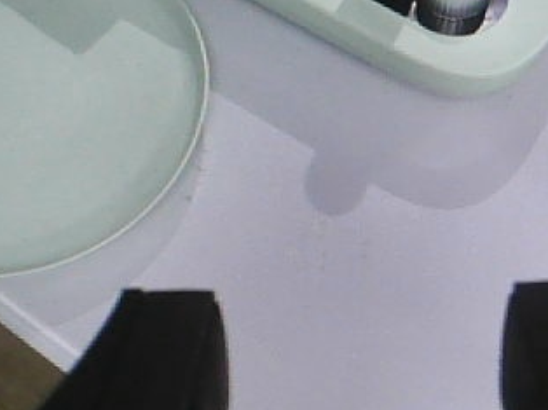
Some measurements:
The point at [531, 381] lies at roughly 97 millimeters from the camera.
The point at [395, 362] lies at roughly 390 millimeters from the camera.
The point at [480, 252] lies at roughly 404 millimeters from the camera.
